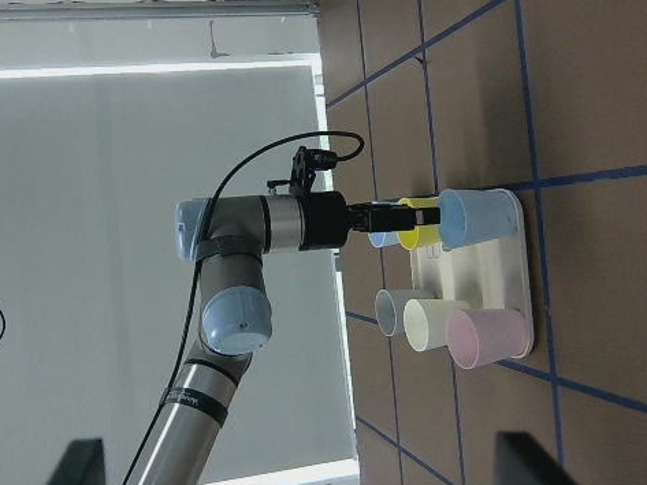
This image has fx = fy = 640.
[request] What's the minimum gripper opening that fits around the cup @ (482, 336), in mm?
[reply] 64
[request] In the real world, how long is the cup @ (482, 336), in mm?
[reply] 100
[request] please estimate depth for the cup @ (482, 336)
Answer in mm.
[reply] 780
